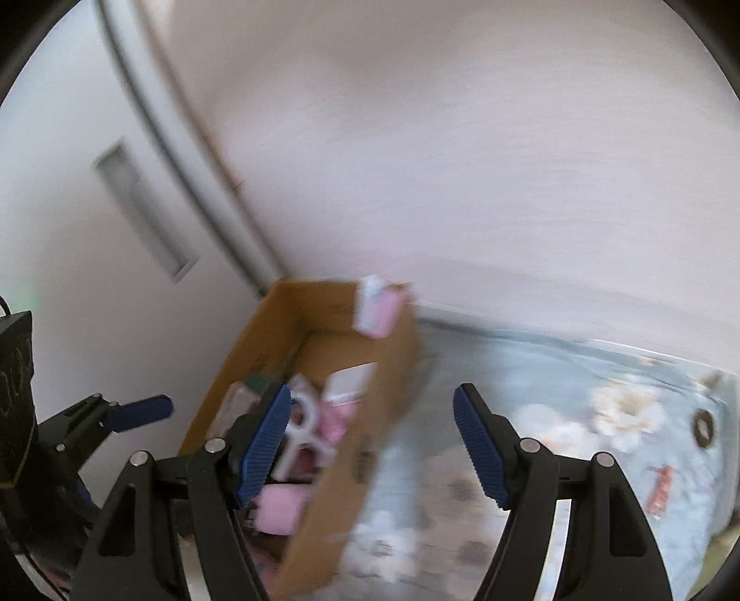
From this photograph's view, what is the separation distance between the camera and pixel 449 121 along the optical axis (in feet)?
0.57

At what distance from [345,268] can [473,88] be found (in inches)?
11.49

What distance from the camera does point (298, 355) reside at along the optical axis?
398mm

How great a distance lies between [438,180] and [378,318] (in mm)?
174

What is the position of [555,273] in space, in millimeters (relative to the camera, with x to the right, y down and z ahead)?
(178, -39, 227)

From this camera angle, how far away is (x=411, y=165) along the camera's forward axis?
0.23 m

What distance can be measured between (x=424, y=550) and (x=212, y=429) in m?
0.25

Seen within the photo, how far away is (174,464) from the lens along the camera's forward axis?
0.07m

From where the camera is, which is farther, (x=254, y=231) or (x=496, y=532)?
(x=254, y=231)

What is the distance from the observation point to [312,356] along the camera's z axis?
391 millimetres

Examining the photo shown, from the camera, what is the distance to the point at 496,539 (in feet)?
0.60

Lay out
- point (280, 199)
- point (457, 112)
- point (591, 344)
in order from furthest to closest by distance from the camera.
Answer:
1. point (280, 199)
2. point (591, 344)
3. point (457, 112)

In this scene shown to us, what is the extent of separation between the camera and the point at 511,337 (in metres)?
0.31

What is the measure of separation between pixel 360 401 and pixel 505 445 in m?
0.16

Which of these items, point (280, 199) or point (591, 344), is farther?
point (280, 199)

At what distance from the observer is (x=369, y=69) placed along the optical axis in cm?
16.4

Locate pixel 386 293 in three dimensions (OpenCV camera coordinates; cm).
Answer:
(2.0, -2.2, 30.6)

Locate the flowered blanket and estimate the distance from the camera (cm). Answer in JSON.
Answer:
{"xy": [578, 384], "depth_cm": 25.0}
